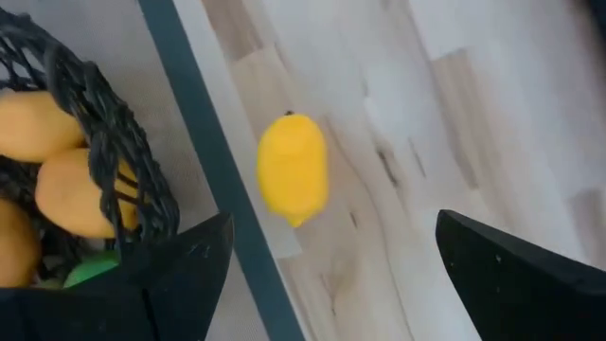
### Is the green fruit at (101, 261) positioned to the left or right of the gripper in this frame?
Left, no doubt.

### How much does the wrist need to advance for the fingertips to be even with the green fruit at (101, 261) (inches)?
2.9 in along the approach axis.

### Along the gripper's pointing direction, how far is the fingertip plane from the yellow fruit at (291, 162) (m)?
About 0.078 m, forward only.

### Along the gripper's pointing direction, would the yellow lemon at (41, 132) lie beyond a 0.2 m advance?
no

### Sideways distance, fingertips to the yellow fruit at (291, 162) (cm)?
It comes to 2.0 cm to the left.

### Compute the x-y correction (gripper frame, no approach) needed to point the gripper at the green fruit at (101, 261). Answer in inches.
The alignment correction needed for the green fruit at (101, 261) in the gripper's frame is 5.8 in to the left and 2.8 in down.

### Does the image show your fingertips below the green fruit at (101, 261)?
No.

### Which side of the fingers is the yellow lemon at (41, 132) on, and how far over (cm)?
For the yellow lemon at (41, 132): 18.5 cm to the left.

